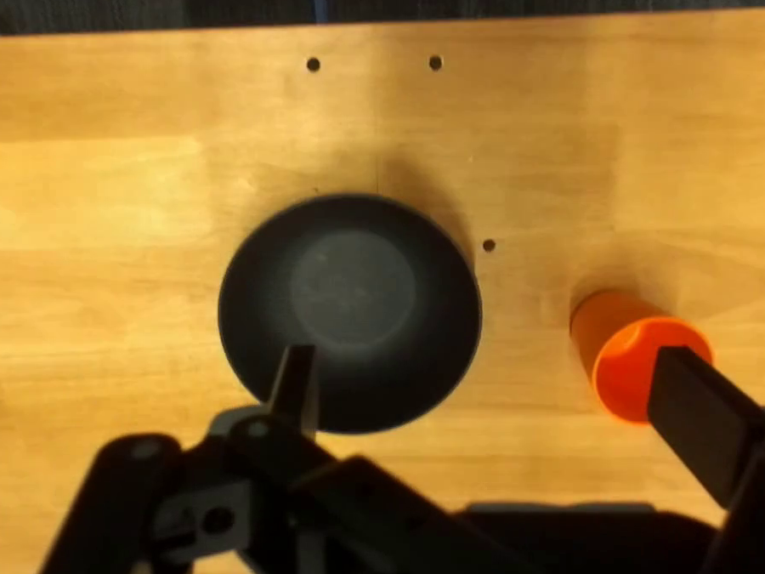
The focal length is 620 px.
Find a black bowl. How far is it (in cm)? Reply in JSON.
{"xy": [349, 291], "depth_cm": 46.7}
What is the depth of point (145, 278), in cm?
47.4
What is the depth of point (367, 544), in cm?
8.2
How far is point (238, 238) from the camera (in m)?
0.460
